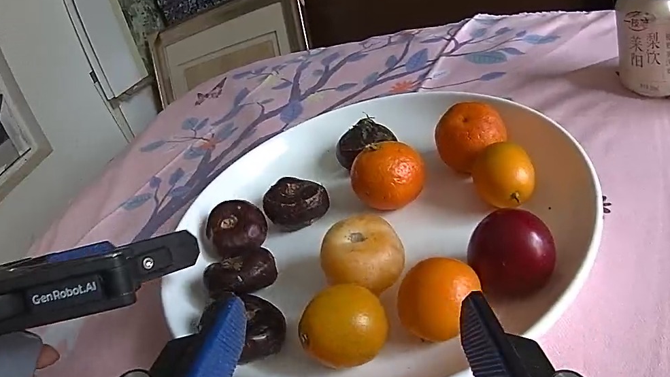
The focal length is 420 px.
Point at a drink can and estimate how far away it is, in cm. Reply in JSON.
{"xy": [650, 37], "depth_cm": 25.2}
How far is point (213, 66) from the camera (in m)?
1.296
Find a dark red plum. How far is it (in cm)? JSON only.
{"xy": [511, 250], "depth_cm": 16.7}
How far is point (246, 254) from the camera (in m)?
0.216
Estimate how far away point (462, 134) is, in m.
0.247
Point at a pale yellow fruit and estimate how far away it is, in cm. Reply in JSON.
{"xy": [362, 254], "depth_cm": 19.3}
